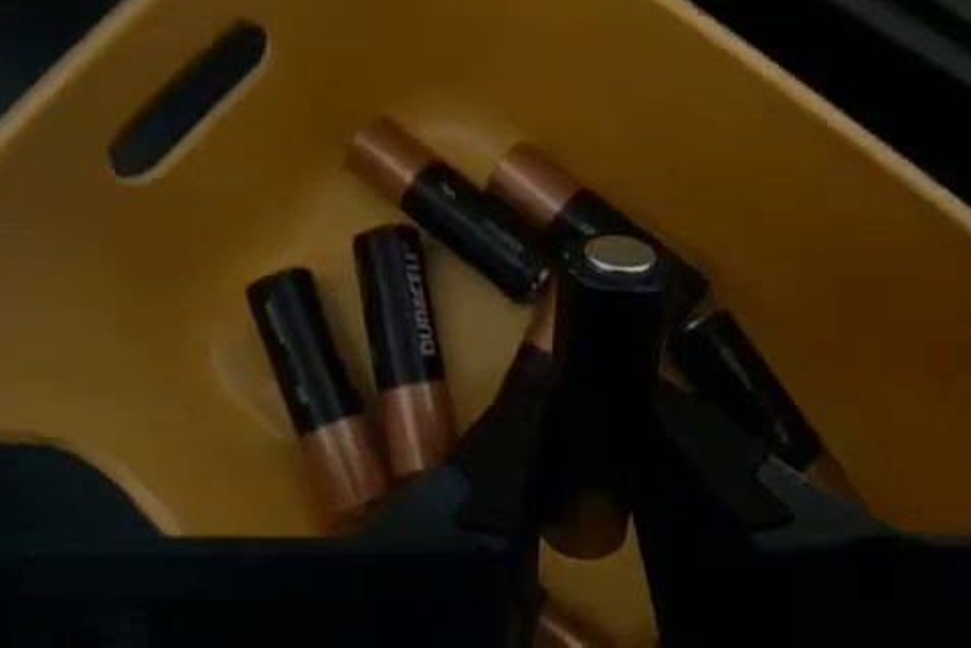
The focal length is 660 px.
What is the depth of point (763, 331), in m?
0.127
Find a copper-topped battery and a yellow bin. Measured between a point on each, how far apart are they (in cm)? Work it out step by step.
Copper-topped battery: at (478, 229), depth: about 13.1 cm
Yellow bin: at (478, 27), depth: about 12.3 cm
Difference across the image: about 3.7 cm
Depth difference = 13.1 - 12.3 = 0.8 cm
Straight-line distance = sqrt(difference across the image^2 + depth difference^2) = sqrt(3.7^2 + 0.8^2) = 3.8 cm
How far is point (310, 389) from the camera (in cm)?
12.5
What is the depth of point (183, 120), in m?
0.153
